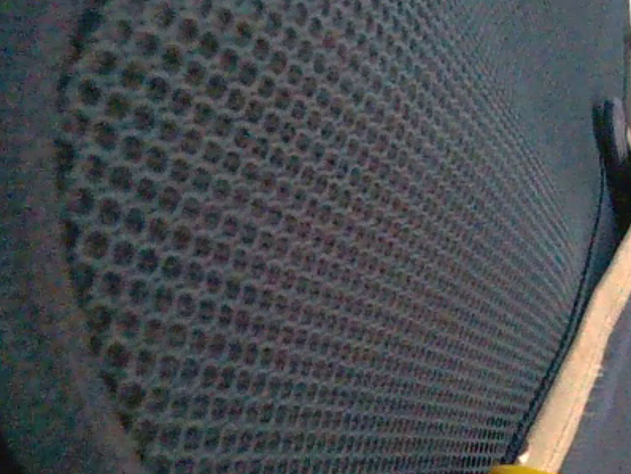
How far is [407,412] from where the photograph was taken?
0.09 meters

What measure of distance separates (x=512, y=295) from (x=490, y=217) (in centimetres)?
1.6

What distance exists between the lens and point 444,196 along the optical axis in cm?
9.3

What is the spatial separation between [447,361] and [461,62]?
4.6 centimetres

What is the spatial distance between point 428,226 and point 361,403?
0.03 metres

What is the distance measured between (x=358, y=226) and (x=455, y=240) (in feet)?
0.08

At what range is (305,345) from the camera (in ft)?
0.23

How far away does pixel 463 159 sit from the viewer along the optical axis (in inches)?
3.82

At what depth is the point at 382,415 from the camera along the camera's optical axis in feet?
0.27

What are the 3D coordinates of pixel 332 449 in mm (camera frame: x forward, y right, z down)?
(75, 2, 26)

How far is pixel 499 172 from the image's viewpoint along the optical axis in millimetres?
107

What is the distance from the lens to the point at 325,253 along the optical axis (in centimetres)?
7.3

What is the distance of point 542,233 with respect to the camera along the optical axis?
12.2 cm

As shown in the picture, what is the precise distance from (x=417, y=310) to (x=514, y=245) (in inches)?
1.27

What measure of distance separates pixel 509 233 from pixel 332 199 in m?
0.05

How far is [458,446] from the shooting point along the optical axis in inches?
3.84

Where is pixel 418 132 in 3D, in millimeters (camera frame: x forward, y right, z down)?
(87, 14, -14)

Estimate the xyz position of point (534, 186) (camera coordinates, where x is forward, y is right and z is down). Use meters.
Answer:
(0.120, 0.042, -0.009)
